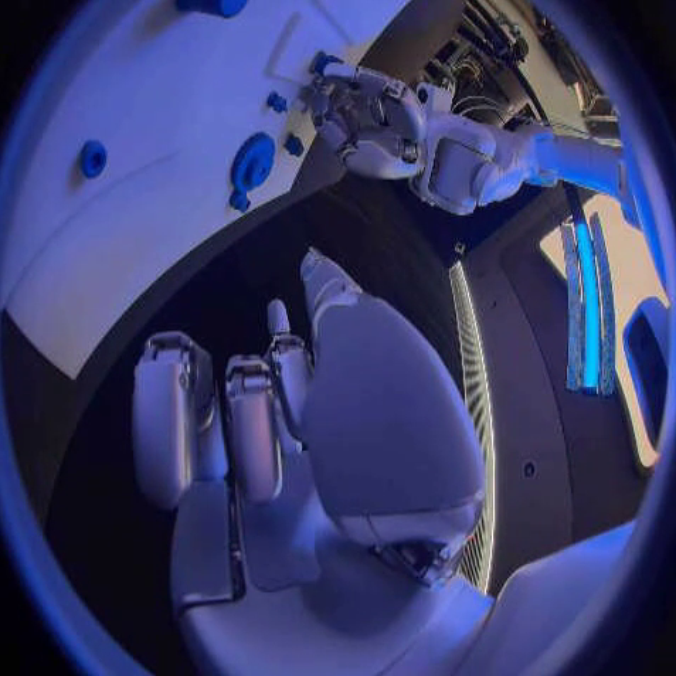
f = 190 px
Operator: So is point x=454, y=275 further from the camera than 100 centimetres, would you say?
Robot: yes
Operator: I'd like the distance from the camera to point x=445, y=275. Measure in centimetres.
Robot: That's 246.5 centimetres.
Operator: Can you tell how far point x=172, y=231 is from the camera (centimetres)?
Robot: That's 13.4 centimetres.
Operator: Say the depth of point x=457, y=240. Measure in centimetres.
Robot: I'd say 233.2 centimetres.
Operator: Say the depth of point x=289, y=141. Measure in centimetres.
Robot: Close to 20.2 centimetres.
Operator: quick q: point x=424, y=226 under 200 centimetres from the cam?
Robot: no
